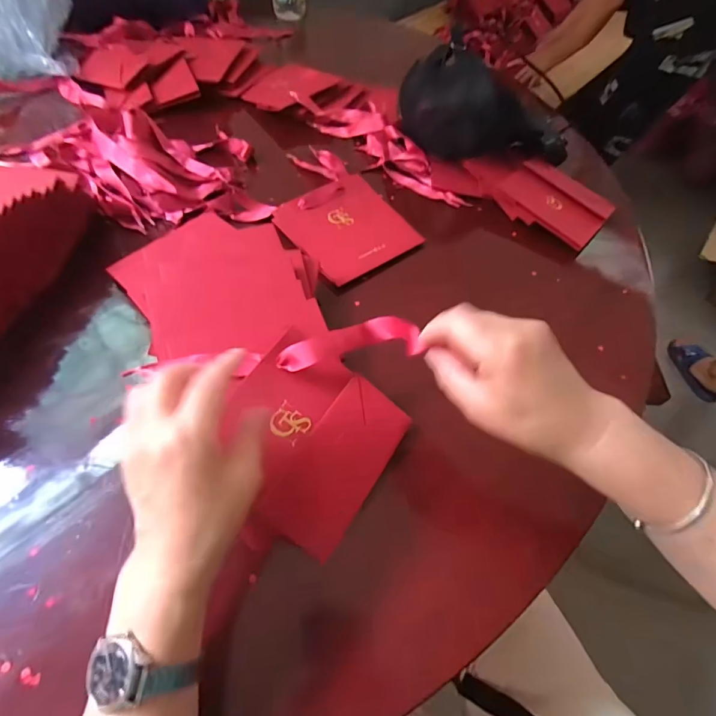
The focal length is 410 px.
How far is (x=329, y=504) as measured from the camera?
12.58 inches

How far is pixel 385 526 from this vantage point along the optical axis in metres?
0.37

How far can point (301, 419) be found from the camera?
34.0 cm

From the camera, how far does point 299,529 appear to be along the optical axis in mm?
311

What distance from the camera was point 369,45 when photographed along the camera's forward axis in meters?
1.17

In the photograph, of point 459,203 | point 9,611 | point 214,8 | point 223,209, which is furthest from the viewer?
point 214,8

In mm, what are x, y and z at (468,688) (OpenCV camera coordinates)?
(133, 398, 491)

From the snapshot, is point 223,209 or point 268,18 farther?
point 268,18

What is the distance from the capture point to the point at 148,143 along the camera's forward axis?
0.54 meters

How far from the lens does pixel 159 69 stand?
67.9cm

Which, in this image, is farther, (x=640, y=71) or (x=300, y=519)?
(x=640, y=71)

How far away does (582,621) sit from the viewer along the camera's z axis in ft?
3.29

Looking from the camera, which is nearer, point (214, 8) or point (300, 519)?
point (300, 519)

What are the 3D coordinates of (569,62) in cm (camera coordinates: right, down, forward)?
(81.9, -114.6, 158.3)

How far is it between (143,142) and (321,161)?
24.1 cm

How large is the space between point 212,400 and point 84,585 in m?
0.19

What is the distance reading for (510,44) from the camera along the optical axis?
1561 mm

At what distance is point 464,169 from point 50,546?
64.7 cm

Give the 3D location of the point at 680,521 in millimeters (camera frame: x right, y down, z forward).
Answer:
(191, 96, 241)

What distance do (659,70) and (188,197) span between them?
1.63 meters

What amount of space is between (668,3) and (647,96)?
0.25 m

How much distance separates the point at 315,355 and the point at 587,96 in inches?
71.44

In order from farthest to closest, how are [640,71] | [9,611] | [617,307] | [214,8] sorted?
[640,71] > [214,8] > [617,307] > [9,611]
